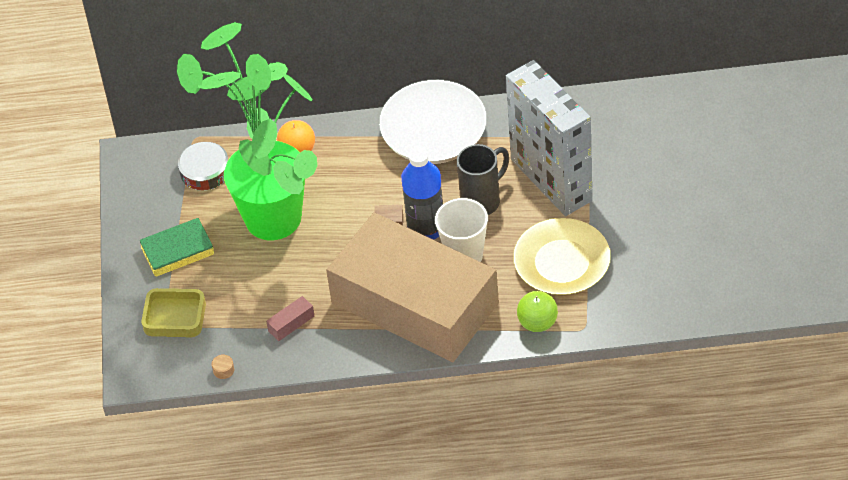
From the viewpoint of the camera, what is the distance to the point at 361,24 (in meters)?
4.450

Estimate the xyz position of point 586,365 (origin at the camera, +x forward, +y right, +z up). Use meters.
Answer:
(4.783, 0.313, -0.242)

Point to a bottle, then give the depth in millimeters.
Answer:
(421, 193), 3989 millimeters

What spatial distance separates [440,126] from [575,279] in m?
0.403

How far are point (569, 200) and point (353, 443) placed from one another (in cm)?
86.2

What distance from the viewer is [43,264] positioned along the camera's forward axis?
502.8 cm

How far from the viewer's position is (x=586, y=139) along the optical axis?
3985 millimetres

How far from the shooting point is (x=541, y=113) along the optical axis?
396.7 cm

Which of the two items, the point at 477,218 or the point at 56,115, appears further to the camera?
the point at 56,115

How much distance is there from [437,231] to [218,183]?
0.390 m

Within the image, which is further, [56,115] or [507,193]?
[56,115]

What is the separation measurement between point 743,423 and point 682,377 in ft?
0.506

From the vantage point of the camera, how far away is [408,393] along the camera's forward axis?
4.770 m

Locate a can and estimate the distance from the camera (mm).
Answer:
(203, 166), 4172 mm

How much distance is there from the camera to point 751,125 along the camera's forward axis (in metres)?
4.196

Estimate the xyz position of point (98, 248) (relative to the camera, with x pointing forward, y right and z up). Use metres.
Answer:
(5.044, -0.661, -0.017)

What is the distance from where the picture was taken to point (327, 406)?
15.630ft

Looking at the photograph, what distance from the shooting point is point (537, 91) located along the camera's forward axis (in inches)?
157.09

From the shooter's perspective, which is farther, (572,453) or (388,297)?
(572,453)
